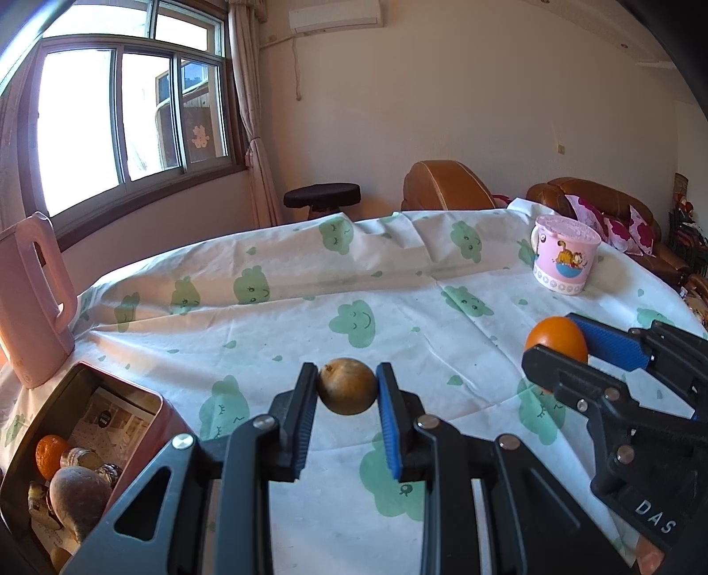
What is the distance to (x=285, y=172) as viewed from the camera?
2219 mm

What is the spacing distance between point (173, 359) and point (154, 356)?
0.099 ft

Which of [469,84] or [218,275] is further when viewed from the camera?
[469,84]

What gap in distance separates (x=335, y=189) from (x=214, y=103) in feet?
4.114

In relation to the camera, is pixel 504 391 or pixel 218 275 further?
pixel 218 275

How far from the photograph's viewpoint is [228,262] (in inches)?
12.12

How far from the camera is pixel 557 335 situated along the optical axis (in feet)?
0.312

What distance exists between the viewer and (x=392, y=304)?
27.6 cm

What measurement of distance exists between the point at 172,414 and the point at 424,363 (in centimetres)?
18.7

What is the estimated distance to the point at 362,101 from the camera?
181.8 cm

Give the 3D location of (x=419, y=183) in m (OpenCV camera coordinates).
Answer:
(0.423, -0.685, 1.413)

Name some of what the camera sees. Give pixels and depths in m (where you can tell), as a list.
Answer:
- pink lidded cup (564, 254): 0.247 m
- small orange (49, 456)
- red tin box (153, 411)
- small brown round fruit (348, 386): 0.102 m
- pink kettle (31, 296)

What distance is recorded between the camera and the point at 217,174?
1.600 metres

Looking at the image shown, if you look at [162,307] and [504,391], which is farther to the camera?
[162,307]

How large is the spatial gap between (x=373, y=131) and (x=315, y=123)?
50.7cm

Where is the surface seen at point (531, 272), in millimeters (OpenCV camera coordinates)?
(265, -43, 320)

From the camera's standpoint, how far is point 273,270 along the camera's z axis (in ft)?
1.012

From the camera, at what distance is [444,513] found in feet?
0.142
